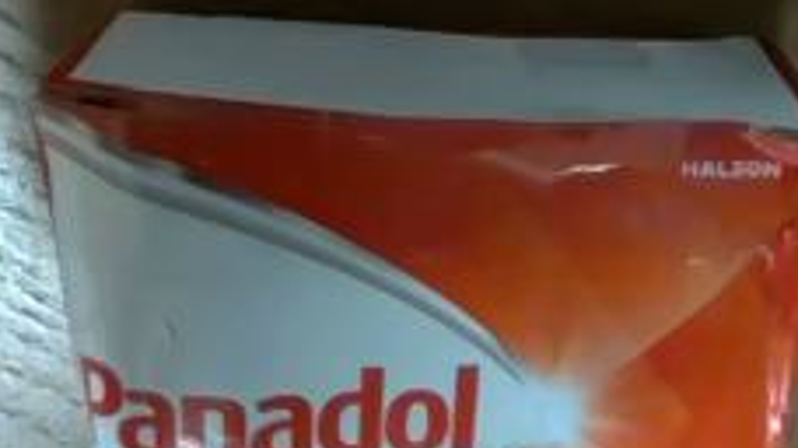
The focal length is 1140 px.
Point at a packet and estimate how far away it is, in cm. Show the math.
Pixel: (442, 250)
Opposite edges: (85, 395), (789, 395)
Size in the image = 789 - 85 = 704 px
Real size ≈ 6.4 cm
Distance from the camera = focal length × real size / size in the image = 1140 × 6.4 / 704 = 10.4 cm
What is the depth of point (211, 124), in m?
0.09
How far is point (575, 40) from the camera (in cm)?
12.6
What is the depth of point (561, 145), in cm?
9.7
